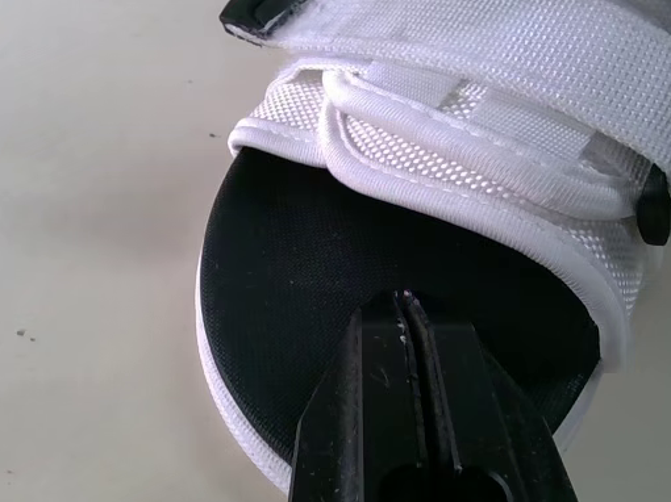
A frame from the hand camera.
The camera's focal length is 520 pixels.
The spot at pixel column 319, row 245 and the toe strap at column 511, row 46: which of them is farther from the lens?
the spot at pixel column 319, row 245

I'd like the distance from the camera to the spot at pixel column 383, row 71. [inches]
3.5 inches

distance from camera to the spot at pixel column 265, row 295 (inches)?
4.0 inches

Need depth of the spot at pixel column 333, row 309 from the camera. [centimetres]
9.8 centimetres

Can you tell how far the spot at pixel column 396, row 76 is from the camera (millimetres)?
88 millimetres

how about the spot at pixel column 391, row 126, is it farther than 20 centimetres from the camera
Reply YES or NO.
NO

